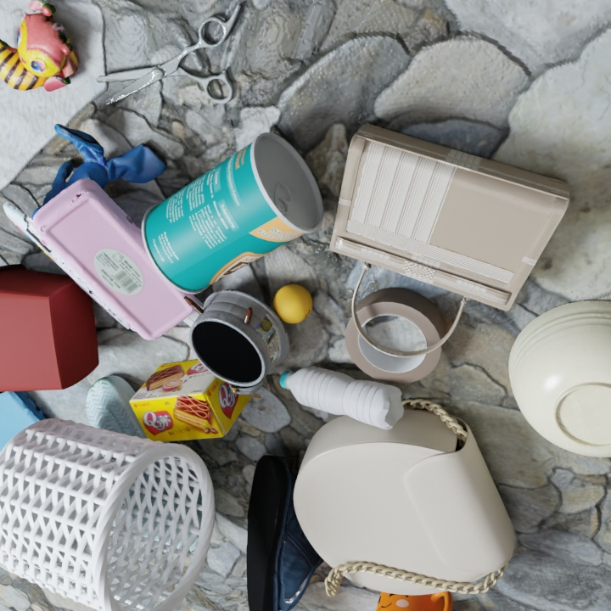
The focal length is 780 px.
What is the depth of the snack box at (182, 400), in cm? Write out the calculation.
Opposite edges: (130, 399), (250, 399)
Actual size: about 13.7 cm
Size in the image = 250 - 130 = 120 px
Depth = focal length * actual size / size in the image = 780 * 13.7 / 120 = 89.0 cm
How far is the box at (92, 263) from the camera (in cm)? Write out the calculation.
Opposite edges: (4, 204), (195, 316)
Actual size: about 23.3 cm
Size in the image = sqrt((195 - 4)^2 + (316 - 204)^2) = 221 px
Depth = focal length * actual size / size in the image = 780 * 23.3 / 221 = 82.2 cm
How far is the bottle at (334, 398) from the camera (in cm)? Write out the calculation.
Opposite edges: (281, 375), (403, 412)
Actual size: about 13.3 cm
Size in the image = sqrt((403 - 281)^2 + (412 - 375)^2) = 127 px
Depth = focal length * actual size / size in the image = 780 * 13.3 / 127 = 81.7 cm
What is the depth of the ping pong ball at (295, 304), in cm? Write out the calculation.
Opposite edges: (292, 283), (292, 324)
Actual size: about 4.2 cm
Size in the image = 324 - 283 = 41 px
Depth = focal length * actual size / size in the image = 780 * 4.2 / 41 = 79.9 cm
